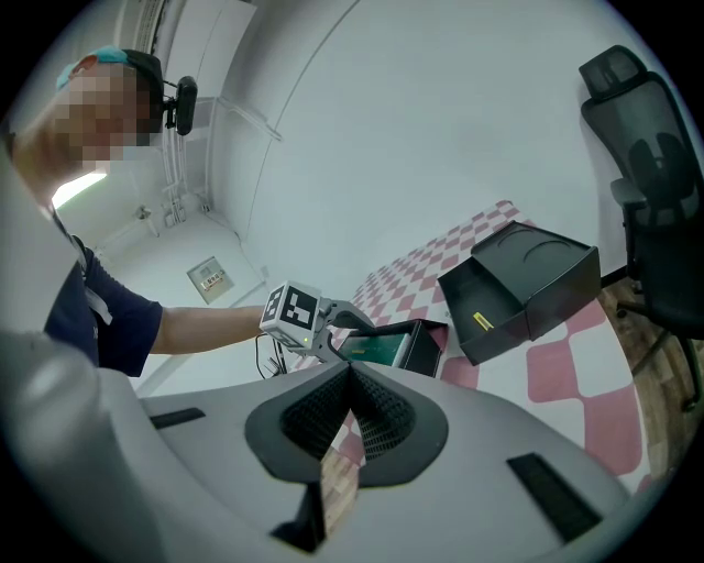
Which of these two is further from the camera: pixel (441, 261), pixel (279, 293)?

pixel (441, 261)

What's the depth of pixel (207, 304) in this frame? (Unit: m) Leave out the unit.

1.797

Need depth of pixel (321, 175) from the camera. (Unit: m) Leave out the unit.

1.040

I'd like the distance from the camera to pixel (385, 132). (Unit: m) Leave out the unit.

0.701

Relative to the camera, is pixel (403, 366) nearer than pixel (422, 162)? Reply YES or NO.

YES

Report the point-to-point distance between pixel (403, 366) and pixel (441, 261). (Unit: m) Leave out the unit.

0.526

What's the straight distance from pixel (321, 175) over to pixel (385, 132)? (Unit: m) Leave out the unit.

0.519

